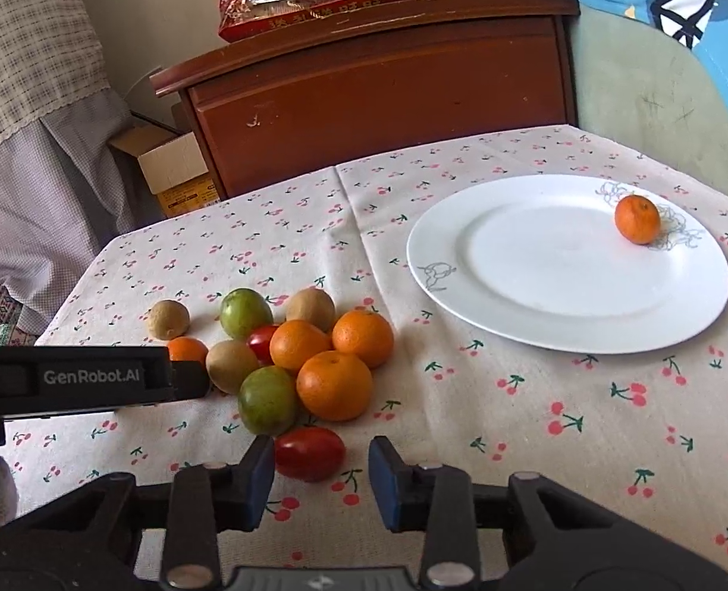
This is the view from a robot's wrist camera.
Q1. For this image, determine the depth of the surface at x=430, y=244. Measure in m.
A1. 0.27

Q2. In this picture, how far from the camera is the surface at x=220, y=116? Measure in m.
A2. 0.46

Q3. Say how far the surface at x=430, y=244 is from the surface at x=131, y=289. Measure in m.
A3. 0.26

